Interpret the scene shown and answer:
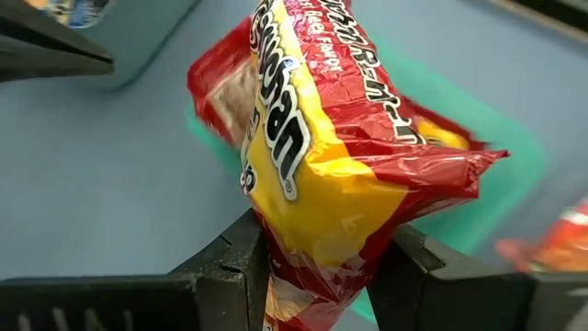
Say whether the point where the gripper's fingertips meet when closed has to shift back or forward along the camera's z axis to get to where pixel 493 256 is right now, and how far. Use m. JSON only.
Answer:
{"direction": "forward", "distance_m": 0.089}

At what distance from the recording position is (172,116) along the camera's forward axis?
11.47 inches

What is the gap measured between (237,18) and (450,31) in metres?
0.201

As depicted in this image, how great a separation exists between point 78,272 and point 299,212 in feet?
0.946

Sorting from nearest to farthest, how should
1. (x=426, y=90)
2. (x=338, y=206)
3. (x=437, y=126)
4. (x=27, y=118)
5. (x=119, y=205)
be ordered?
(x=338, y=206), (x=437, y=126), (x=426, y=90), (x=119, y=205), (x=27, y=118)

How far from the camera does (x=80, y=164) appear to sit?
0.301 m

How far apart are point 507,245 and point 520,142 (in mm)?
75

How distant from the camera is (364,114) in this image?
0.232 feet

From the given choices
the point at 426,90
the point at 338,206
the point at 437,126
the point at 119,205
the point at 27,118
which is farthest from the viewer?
the point at 27,118

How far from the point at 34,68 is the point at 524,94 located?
0.312 m

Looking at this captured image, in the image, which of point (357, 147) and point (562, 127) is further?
point (562, 127)

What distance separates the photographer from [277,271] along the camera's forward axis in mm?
86

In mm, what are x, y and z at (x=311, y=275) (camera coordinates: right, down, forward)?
(5, 28, 78)

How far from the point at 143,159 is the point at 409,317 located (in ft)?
0.907

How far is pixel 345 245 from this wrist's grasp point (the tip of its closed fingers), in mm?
41

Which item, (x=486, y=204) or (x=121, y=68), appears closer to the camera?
(x=486, y=204)

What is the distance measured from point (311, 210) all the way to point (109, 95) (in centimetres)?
33.2

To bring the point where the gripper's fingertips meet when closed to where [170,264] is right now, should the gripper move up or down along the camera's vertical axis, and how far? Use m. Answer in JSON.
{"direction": "down", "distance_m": 0.063}

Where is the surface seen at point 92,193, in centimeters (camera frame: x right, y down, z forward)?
(-19.3, 2.6, 28.7)

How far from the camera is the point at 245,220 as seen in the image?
0.283 ft

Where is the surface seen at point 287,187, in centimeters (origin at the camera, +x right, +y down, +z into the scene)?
(-0.2, 0.5, 7.1)

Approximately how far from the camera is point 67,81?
339 mm

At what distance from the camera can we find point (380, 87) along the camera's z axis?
0.258 feet

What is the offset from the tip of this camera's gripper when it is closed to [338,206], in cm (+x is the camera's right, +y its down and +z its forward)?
(-0.1, -1.0, -4.7)

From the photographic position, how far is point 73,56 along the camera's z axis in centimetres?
16.0

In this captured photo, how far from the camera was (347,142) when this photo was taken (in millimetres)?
65

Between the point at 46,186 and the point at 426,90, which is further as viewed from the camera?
the point at 46,186
